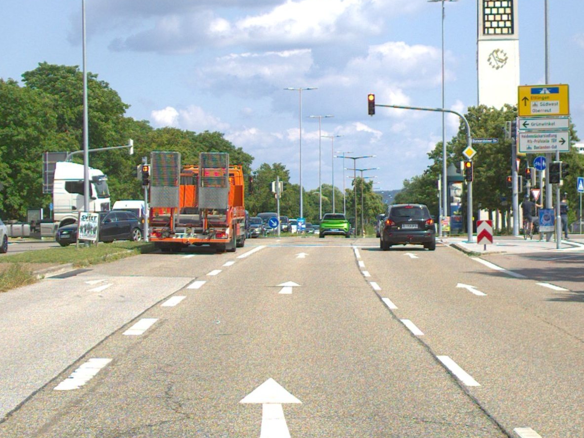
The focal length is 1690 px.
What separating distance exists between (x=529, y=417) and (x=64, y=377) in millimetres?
4714

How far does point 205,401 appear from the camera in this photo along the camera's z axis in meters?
13.6

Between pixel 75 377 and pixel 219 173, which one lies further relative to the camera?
pixel 219 173

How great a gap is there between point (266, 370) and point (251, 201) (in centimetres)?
4545

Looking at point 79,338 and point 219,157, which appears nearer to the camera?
point 79,338

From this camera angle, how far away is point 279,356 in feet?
58.1

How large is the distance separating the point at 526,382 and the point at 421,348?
3719 millimetres

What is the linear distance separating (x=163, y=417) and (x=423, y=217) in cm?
4472

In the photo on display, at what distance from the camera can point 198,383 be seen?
1495 centimetres

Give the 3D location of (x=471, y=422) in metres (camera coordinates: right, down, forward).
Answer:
(1.31, 1.48, 12.40)

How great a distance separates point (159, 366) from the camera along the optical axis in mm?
16483

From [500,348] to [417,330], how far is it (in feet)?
8.37

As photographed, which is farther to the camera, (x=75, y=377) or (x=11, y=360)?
(x=11, y=360)

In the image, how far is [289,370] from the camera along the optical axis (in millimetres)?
16176

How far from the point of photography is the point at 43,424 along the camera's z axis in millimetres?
12144

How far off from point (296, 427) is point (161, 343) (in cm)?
750

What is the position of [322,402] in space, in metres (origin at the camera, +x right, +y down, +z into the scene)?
(0.24, 1.46, 13.60)

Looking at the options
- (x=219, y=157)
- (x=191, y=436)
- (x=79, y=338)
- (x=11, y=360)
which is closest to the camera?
(x=191, y=436)

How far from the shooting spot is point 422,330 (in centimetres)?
2165

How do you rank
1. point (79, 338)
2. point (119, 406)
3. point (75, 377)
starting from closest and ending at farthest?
point (119, 406)
point (75, 377)
point (79, 338)

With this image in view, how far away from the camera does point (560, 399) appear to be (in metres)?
13.8

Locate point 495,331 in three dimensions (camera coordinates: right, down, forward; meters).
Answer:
(2.58, 1.42, 21.51)

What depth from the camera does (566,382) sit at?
1525 centimetres
